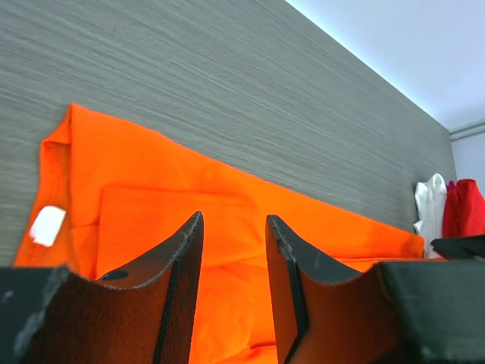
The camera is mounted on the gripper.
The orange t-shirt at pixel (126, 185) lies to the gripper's left.
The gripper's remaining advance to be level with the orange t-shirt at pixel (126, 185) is 2.9 inches.
